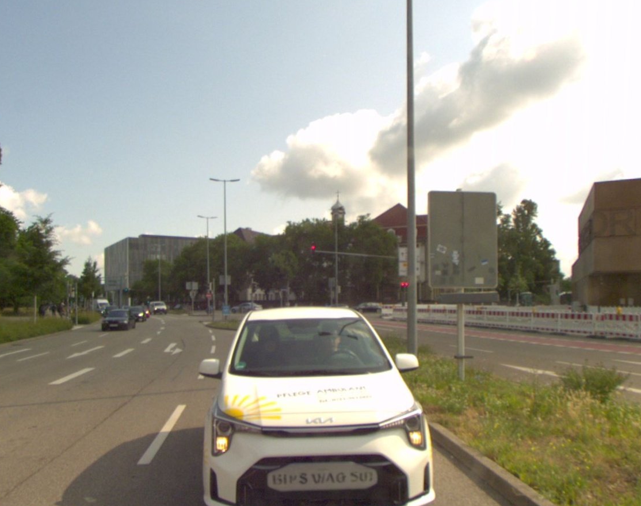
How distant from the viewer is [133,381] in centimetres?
1112

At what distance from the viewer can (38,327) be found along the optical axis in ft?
86.7

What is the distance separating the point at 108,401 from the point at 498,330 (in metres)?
24.1

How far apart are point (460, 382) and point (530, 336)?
17.2 meters

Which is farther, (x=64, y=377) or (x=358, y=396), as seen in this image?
(x=64, y=377)

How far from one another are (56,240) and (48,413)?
2386 cm

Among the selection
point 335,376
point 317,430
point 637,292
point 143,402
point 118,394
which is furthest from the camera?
point 637,292

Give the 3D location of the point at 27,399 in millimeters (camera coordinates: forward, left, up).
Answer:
(9107, 5557, -2742)

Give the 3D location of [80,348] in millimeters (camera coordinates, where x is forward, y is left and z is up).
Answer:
(20277, 9919, -3925)

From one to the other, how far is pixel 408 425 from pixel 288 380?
121cm

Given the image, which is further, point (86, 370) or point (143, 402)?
point (86, 370)

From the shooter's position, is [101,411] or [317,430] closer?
[317,430]

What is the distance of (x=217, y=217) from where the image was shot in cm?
6603

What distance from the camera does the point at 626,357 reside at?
15.5m

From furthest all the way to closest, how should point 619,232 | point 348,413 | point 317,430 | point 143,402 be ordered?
point 619,232 → point 143,402 → point 348,413 → point 317,430

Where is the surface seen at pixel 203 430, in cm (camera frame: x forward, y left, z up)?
(356, 85, -127)

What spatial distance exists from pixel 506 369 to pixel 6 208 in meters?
30.8

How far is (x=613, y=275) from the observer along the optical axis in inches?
1205

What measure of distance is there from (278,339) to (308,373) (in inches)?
24.4

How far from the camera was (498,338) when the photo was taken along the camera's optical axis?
23.3 m

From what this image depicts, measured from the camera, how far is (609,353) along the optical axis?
16868 millimetres

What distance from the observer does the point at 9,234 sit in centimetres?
3045

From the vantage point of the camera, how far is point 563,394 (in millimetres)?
7977
